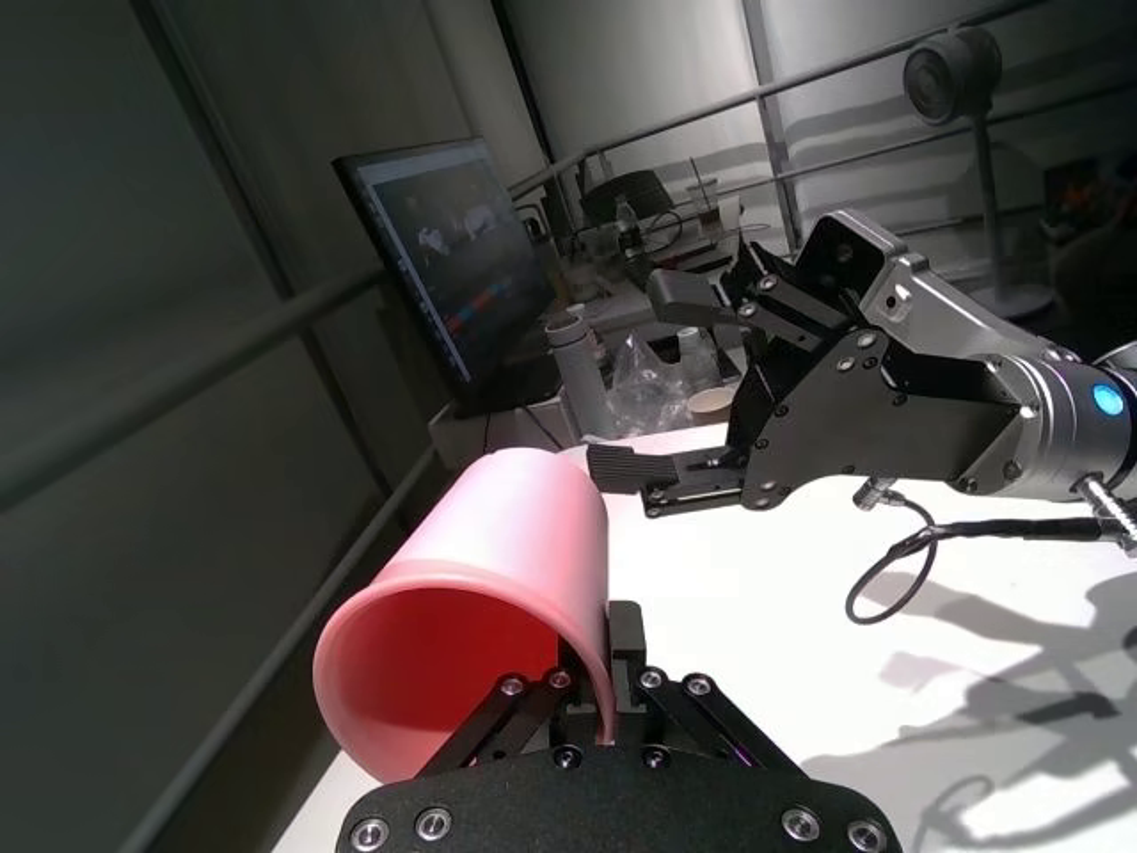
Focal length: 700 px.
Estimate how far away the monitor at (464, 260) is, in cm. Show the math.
Physical size ≈ 37.2 cm
Edge pixels: (406, 149), (510, 347)
Size in pixels = √((510 - 406)² + (347 - 149)²) = 224 px
Depth = focal length · physical size / size in pixels = 700 · 37.2 / 224 = 116.3 cm
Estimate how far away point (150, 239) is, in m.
1.049
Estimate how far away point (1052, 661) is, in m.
0.361
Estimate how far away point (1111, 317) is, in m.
2.067
